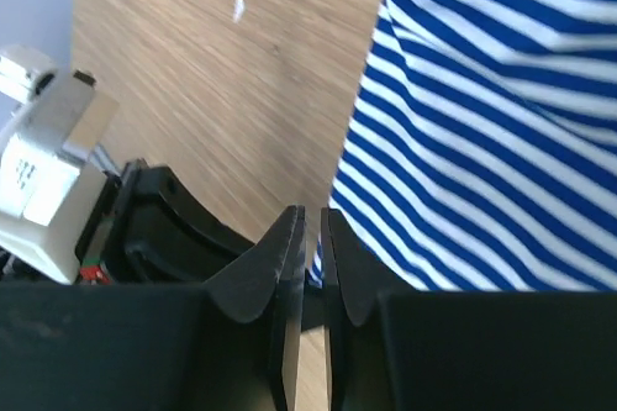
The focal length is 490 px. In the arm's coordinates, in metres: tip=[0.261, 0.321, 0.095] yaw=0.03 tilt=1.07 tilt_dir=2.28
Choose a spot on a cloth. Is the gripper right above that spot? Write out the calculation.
Cloth: pixel (527, 152)
Where the gripper would land: (431, 194)
Offset right in the image ≈ 0.036 m
Offset up in the image ≈ 0.020 m
Image right, in the arm's axes = (cos(yaw), sin(yaw)) = (cos(0.03), sin(0.03)) = (1.000, 0.030)
Image up, in the arm's axes = (-sin(yaw), cos(yaw)) = (-0.030, 1.000)
Move = offset right × image right + offset up × image up = 0.036 × (1.000, 0.030) + 0.020 × (-0.030, 1.000) = (0.035, 0.021) m
New position = tip + move = (0.261, 0.321) + (0.035, 0.021) = (0.296, 0.342) m
Length of the move = √(0.035² + 0.021²) = 0.041 m
Lined up (within 0.02 m)? 0.041 ≥ 0.02, so no
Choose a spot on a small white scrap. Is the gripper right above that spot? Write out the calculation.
Small white scrap: pixel (238, 0)
Where the gripper would land: (431, 194)
Offset right in the image ≈ -0.161 m
Offset up in the image ≈ 0.099 m
Image right, in the arm's axes = (cos(yaw), sin(yaw)) = (cos(0.03), sin(0.03)) = (1.000, 0.030)
Image up, in the arm's axes = (-sin(yaw), cos(yaw)) = (-0.030, 1.000)
Move = offset right × image right + offset up × image up = -0.161 × (1.000, 0.030) + 0.099 × (-0.030, 1.000) = (-0.164, 0.094) m
New position = tip + move = (0.261, 0.321) + (-0.164, 0.094) = (0.097, 0.415) m
Length of the move = √((-0.164)² + 0.094²) = 0.189 m
Lined up (within 0.02 m)? 0.189 ≥ 0.02, so no
